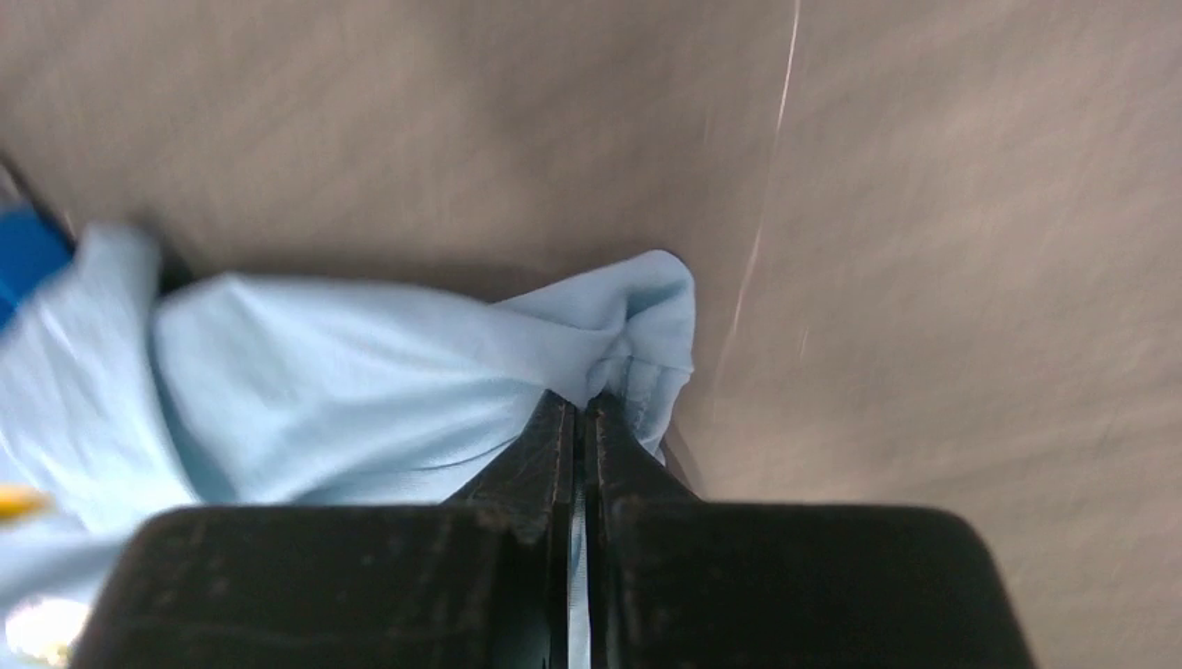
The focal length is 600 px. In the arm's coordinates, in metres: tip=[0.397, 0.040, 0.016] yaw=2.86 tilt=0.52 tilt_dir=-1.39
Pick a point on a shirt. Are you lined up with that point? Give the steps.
Shirt: pixel (349, 392)
Going straight down, the gripper lands at: (588, 392)
Offset right in the picture: about -0.060 m
Offset up in the picture: about -0.001 m
Picture right, in the arm's axes = (cos(yaw), sin(yaw)) = (cos(2.86), sin(2.86)) = (-0.961, 0.278)
Picture up, in the arm's axes = (-sin(yaw), cos(yaw)) = (-0.278, -0.961)
Move = offset right * picture right + offset up * picture up = -0.060 * (-0.961, 0.278) + (-0.001) * (-0.278, -0.961) = (0.058, -0.016) m
Goal = tip + move = (0.397, 0.040) + (0.058, -0.016) = (0.455, 0.024) m
Length of the move = sqrt(0.058^2 + (-0.016)^2) = 0.060 m
Lined up (within 0.02 m)? 0.060 >= 0.02, so no
